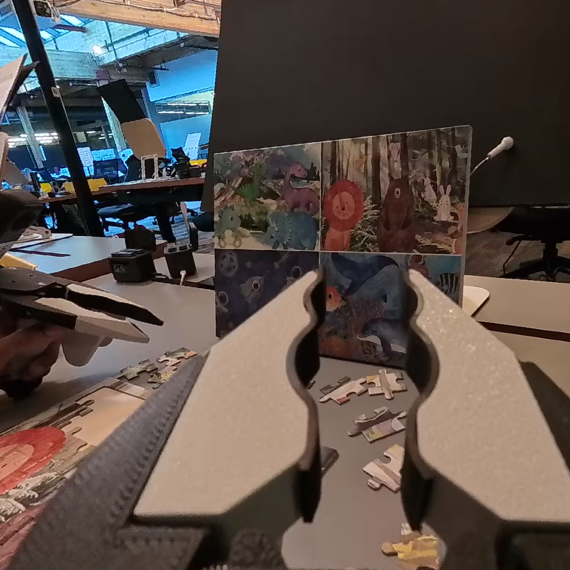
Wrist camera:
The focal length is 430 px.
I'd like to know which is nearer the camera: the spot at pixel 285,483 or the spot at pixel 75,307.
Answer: the spot at pixel 285,483
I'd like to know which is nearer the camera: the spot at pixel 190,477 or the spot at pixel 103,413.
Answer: the spot at pixel 190,477
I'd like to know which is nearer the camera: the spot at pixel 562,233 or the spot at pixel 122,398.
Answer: the spot at pixel 122,398
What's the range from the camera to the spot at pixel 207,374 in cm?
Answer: approx. 9.3 cm
